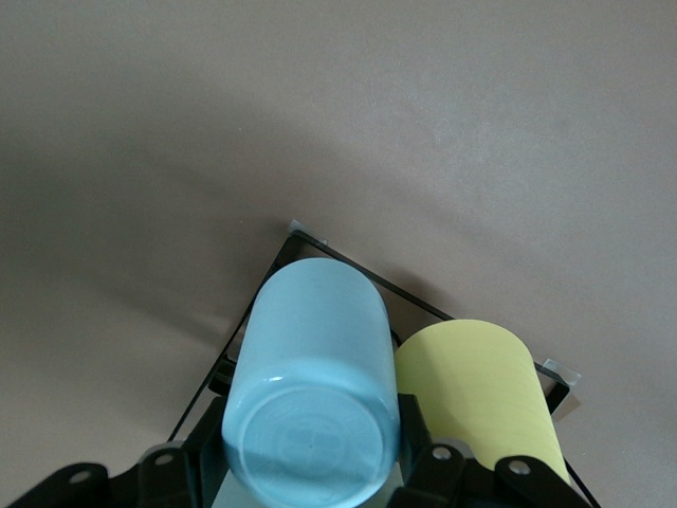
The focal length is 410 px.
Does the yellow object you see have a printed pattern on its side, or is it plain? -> It looks plain.
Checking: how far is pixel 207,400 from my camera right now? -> 306 mm
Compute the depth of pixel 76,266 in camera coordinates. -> 277 mm
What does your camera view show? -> A light blue cup-like object and a pale yellow rounded object sit by a thin black frame against a plain greyish surface, with black gripper parts along the bottom edge.
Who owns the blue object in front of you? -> The photo can't tell me that.
